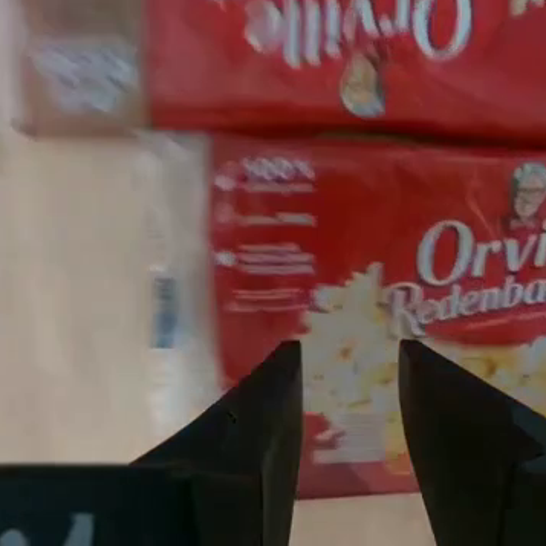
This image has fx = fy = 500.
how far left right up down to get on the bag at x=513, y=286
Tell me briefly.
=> Correction is 1.7 inches to the right and 0.3 inches up.
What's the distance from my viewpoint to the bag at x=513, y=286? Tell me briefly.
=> Approximately 5.0 inches.
